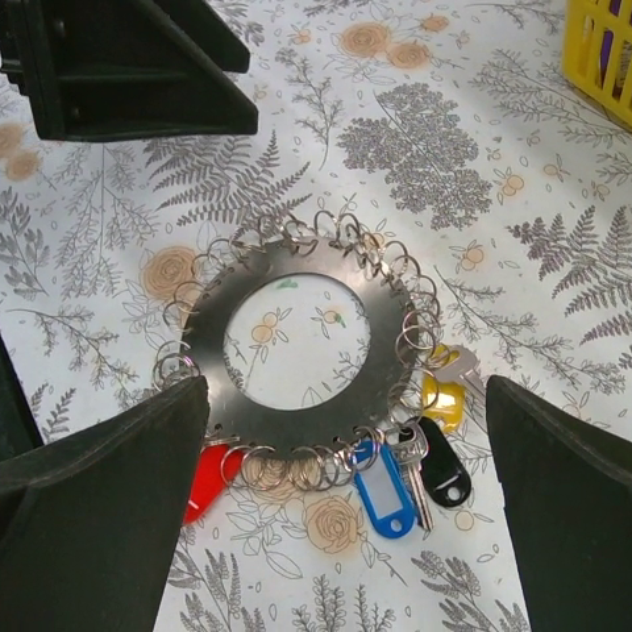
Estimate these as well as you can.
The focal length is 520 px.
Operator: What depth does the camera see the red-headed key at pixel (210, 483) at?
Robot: 26.5 cm.
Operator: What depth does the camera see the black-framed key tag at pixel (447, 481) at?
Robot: 25.6 cm.
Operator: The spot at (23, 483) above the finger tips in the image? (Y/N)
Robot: N.
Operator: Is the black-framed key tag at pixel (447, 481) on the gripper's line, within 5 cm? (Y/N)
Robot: N.
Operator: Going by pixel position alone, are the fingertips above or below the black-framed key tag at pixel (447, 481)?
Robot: Above.
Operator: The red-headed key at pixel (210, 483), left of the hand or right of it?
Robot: Left.
